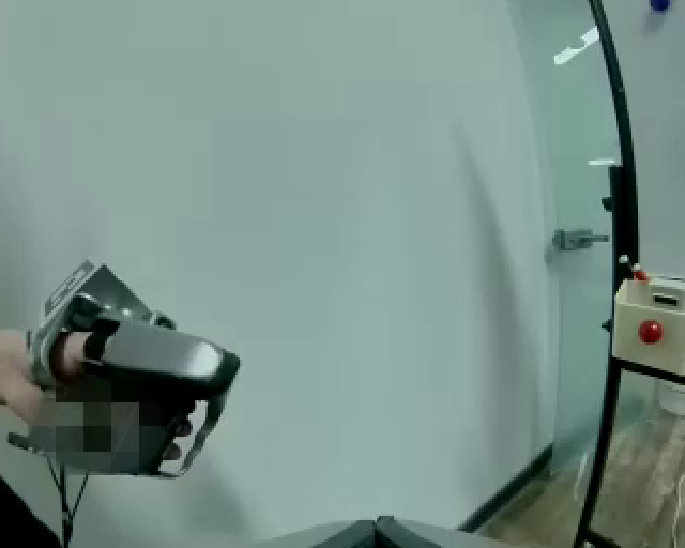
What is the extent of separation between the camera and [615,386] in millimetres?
422

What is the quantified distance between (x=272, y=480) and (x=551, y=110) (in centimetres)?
147.0

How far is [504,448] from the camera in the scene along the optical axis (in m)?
0.976

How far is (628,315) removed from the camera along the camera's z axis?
32.6 cm

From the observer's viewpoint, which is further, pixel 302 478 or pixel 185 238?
pixel 302 478

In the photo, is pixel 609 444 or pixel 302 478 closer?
pixel 609 444

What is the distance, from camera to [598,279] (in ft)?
3.304

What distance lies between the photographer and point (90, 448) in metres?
0.171

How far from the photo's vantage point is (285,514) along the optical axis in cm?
61.1

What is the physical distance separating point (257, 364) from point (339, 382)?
0.186 meters

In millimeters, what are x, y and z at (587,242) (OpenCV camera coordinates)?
(876, -156, 1007)

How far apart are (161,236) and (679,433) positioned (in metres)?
2.245

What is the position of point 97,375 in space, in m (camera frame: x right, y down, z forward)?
(-0.159, 0.056, 0.177)

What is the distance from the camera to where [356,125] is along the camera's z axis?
2.342 ft

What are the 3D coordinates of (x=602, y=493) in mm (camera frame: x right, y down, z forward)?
(1083, 857, 877)

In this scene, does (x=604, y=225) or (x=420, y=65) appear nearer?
(x=420, y=65)

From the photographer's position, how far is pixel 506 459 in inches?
38.99

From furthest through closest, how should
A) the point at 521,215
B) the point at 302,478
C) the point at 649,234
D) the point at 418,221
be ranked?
the point at 521,215
the point at 418,221
the point at 302,478
the point at 649,234

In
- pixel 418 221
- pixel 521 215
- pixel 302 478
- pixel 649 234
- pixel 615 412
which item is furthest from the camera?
pixel 521 215

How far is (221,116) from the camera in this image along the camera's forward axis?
593mm

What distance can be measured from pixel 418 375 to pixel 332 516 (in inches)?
16.96

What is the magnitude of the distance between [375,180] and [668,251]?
57.2 cm

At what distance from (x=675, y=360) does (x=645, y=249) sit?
0.183 m
